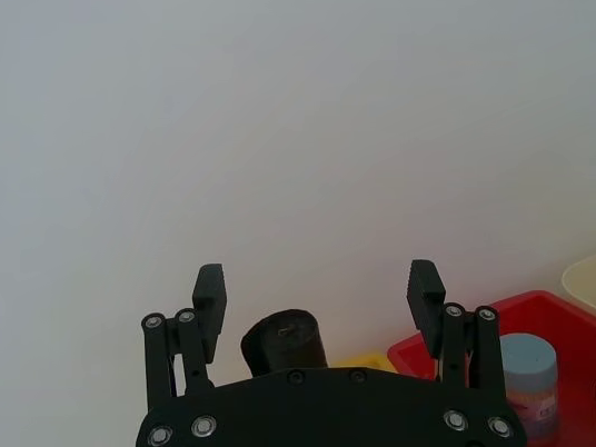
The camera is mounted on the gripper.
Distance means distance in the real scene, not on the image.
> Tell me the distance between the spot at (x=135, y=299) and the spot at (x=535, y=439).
About 352 mm.
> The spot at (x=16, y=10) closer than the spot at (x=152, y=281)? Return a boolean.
True
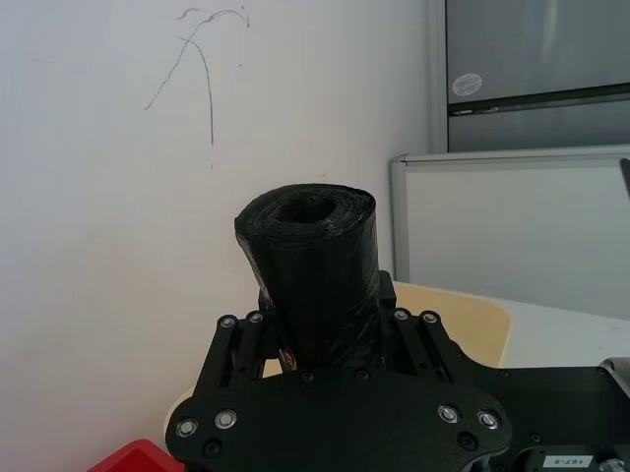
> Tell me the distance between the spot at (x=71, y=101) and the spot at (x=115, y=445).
About 310 mm.
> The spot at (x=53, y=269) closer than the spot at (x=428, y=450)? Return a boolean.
False
